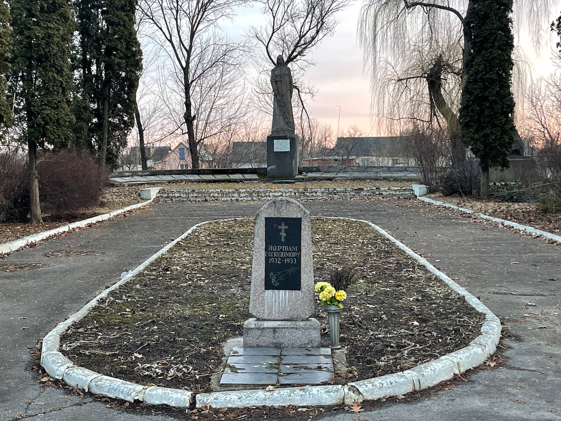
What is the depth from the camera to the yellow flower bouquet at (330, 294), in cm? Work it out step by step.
Edges: (315, 291), (345, 291)
Real span across the view ≈ 27.9 cm
Span in the image = 345 − 315 = 30 px
Focal length ≈ 540 px
Distance = focal length × real span ÷ span in the image = 540 × 27.9 ÷ 30 = 502.2 cm
